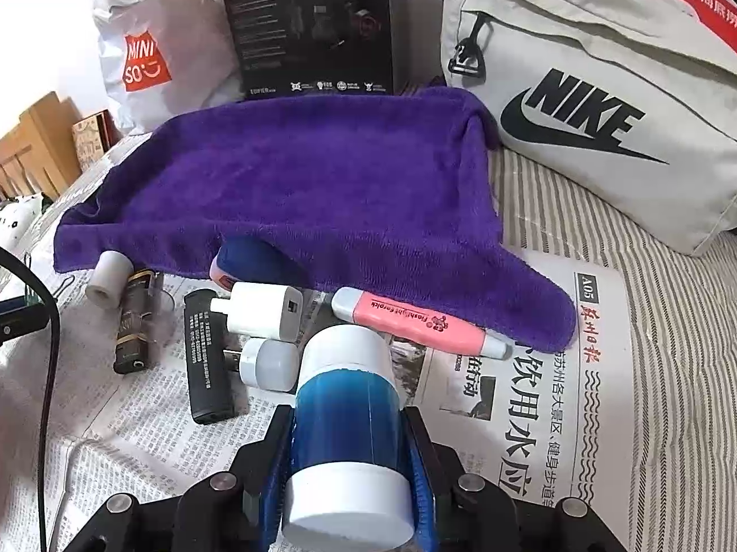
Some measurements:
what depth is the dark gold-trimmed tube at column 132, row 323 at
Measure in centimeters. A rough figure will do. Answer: roughly 18 cm
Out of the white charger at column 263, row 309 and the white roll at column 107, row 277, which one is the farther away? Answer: the white roll
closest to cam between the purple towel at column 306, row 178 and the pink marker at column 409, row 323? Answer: the pink marker
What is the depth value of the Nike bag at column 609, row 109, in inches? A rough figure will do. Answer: roughly 7 in
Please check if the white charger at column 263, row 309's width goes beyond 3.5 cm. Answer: no
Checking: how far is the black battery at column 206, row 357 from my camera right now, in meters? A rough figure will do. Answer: roughly 0.16 m
